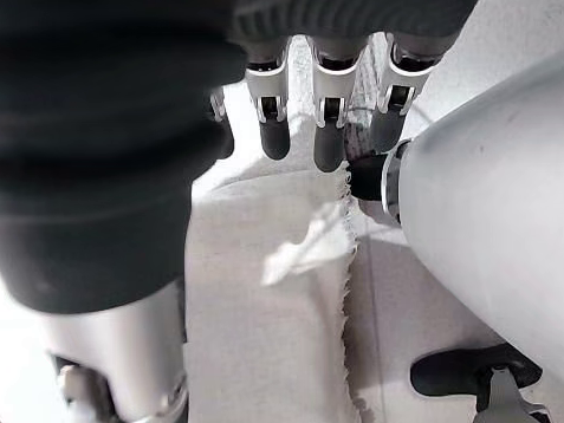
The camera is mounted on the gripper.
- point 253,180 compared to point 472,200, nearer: Point 472,200
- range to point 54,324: 3.2 in
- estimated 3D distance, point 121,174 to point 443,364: 23.4 in
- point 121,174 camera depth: 2.7 in
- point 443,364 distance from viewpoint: 21.3 in
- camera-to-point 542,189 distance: 4.3 in
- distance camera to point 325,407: 16.0 in
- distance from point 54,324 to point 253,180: 11.9 in
